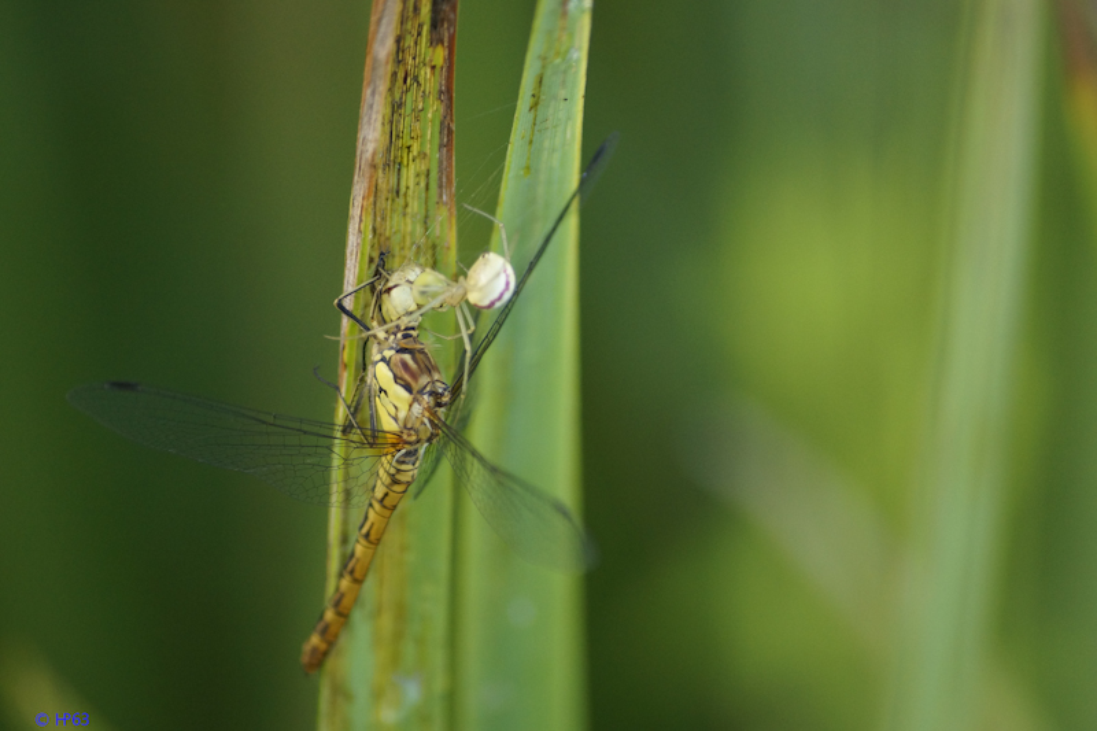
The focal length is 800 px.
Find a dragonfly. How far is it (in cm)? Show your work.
Position in the image: (368, 435)
Opposite edges: (76, 406), (557, 501)
Size in pixels = √((557 - 76)² + (501 - 406)²) = 490 px
True size ≈ 4.1 cm
Distance = focal length · true size / size in pixels = 800 · 4.1 / 490 = 6.7 cm
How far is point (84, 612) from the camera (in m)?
0.08
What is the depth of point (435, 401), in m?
0.07
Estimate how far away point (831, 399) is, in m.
0.09
